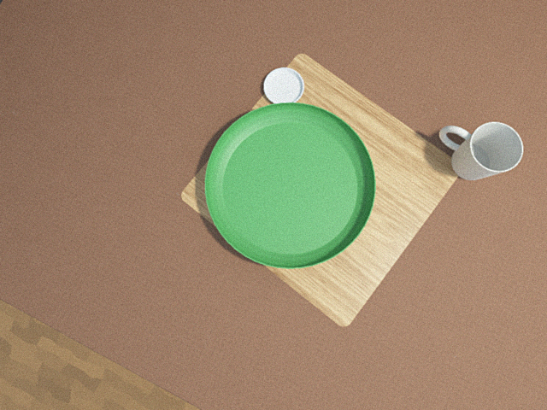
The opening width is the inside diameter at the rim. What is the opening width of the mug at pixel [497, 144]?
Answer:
~72 millimetres
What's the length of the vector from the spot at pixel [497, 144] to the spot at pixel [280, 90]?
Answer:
~353 millimetres
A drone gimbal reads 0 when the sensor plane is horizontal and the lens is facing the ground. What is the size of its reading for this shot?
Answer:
~10°
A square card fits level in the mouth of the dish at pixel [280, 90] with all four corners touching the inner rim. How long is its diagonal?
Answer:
~64 millimetres
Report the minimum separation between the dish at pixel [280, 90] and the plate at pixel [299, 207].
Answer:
~13 millimetres
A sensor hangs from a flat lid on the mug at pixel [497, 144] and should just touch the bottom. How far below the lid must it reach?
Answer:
~76 millimetres
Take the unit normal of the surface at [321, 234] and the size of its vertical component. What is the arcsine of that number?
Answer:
~90°
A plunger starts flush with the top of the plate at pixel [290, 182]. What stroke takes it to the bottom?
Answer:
~28 millimetres
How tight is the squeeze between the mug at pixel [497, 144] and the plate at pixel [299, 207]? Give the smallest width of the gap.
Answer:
~113 millimetres
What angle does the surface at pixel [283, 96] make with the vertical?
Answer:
~90°
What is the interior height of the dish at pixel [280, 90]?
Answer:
~8 millimetres
